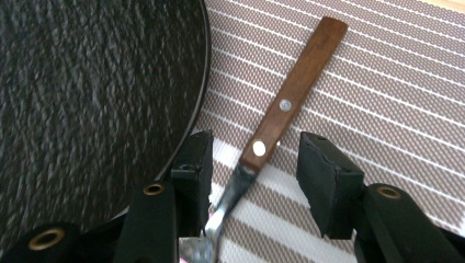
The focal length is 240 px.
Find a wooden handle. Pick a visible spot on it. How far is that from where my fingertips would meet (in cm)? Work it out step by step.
Where the fingertips would meet: pixel (250, 145), depth ≈ 11.2 cm
Wooden handle: pixel (325, 39), depth ≈ 13.4 cm
Ahead = object depth − fingertip depth = 13.4 − 11.2 = 2.2 cm
Right of the fingertips ≈ 4.4 cm
Down from the fingertips ≈ -5.8 cm
Straight-line distance = √(ahead² + right² + down²) = √(2.2² + 4.4² + (-5.8)²) = 7.6 cm
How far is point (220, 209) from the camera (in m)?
0.130
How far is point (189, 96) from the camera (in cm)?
12.3
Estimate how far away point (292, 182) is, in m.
0.130
